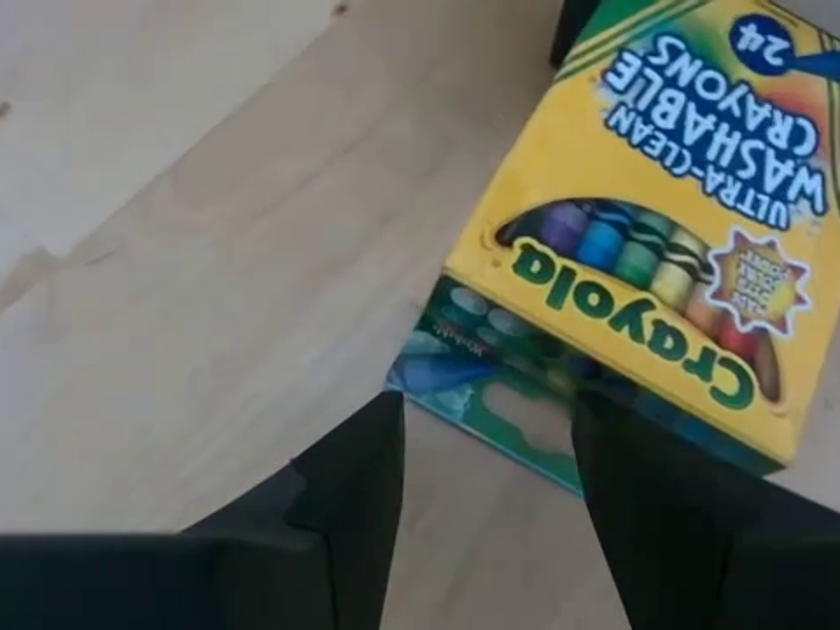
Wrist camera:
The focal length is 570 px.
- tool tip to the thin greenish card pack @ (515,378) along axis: 0.008 metres.
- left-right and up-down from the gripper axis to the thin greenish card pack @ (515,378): 0.005 metres right, 0.005 metres up.
